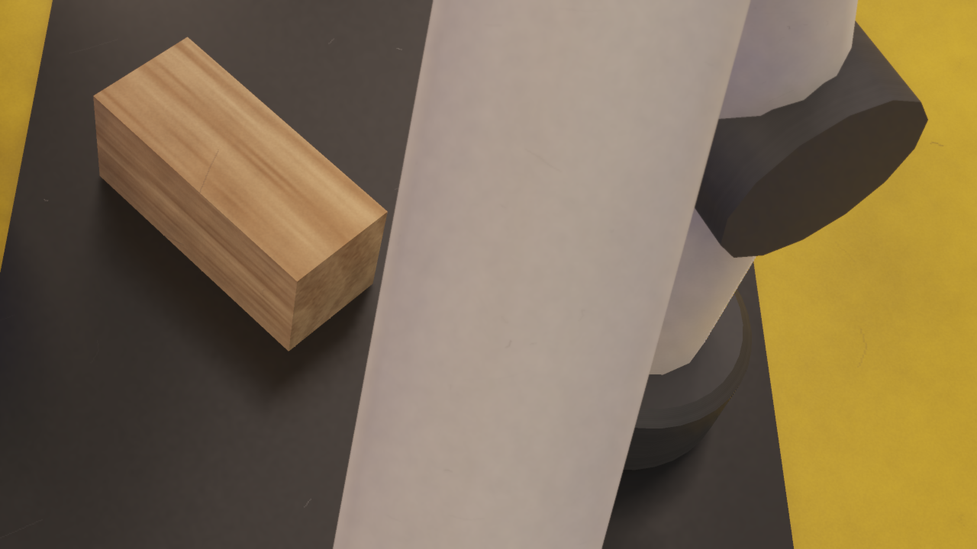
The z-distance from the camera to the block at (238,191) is 0.409 meters.
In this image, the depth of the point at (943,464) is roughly 0.449 meters.
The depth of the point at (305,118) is 0.476 meters.
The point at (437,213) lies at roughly 0.191 meters from the camera.
